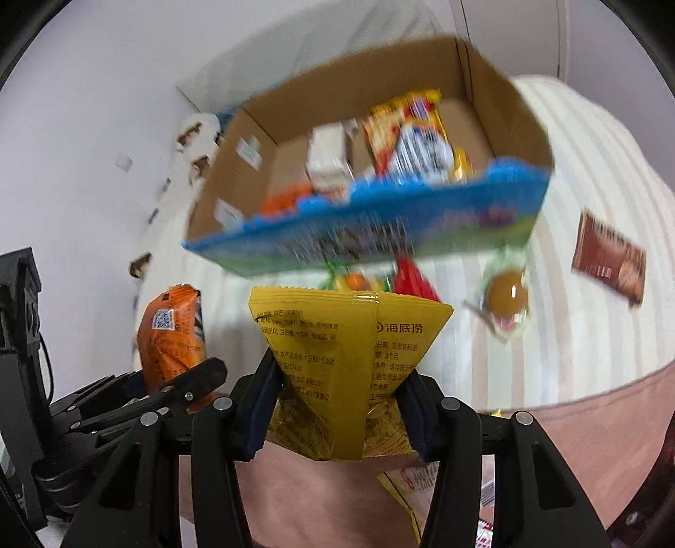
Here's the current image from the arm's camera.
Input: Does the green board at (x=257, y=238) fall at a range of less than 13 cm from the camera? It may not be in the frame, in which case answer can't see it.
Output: can't see it
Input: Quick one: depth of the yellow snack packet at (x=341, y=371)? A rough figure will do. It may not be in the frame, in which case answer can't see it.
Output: The yellow snack packet at (x=341, y=371) lies at roughly 9 cm from the camera.
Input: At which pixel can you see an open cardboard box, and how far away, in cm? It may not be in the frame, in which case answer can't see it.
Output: (x=501, y=97), 15 cm
